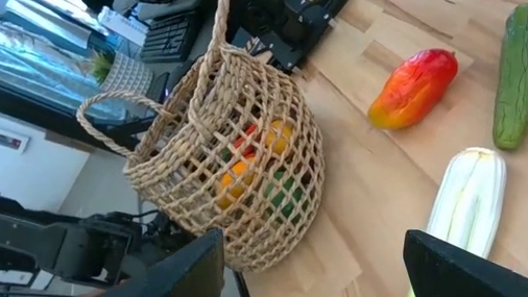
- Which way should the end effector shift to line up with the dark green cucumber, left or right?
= right
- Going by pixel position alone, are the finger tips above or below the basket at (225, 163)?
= below
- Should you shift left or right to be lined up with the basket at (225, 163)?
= left
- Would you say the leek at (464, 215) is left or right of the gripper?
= right
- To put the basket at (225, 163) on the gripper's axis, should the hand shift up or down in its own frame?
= down
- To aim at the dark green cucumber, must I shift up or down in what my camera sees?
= up
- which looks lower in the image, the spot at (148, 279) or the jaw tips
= the spot at (148, 279)
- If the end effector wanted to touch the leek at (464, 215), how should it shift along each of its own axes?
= right 16.0 cm, down 8.5 cm, forward 19.6 cm
